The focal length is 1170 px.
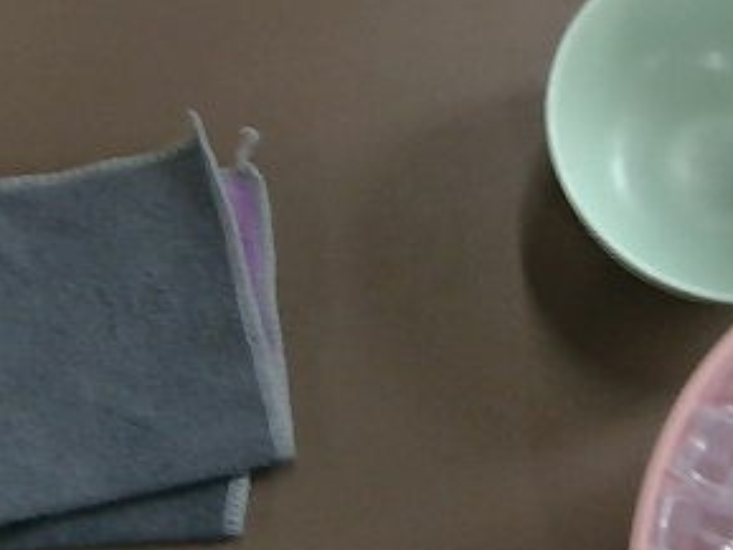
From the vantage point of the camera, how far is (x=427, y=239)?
1.419 feet

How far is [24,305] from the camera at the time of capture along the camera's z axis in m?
0.429

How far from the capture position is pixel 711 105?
0.423 meters

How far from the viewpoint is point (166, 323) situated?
0.423 meters

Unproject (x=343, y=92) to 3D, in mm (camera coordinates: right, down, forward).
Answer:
(-9, -70, 452)

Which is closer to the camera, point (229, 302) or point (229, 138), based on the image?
point (229, 302)

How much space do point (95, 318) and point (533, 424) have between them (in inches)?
6.14

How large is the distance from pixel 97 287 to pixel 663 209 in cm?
20.2

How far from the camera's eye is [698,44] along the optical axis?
41.8 centimetres

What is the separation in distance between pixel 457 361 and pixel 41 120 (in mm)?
183

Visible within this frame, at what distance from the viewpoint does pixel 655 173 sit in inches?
16.56

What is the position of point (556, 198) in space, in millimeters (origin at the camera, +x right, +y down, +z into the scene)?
(70, -28, 432)

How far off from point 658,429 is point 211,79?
0.213 m

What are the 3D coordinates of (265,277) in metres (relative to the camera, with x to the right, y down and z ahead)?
(-0.035, 0.000, 0.422)

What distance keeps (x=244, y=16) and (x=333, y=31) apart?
3.6 centimetres

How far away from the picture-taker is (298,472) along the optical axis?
41.4cm

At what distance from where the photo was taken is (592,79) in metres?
0.406

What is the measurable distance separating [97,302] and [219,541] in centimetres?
9.2

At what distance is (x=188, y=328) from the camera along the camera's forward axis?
0.421m
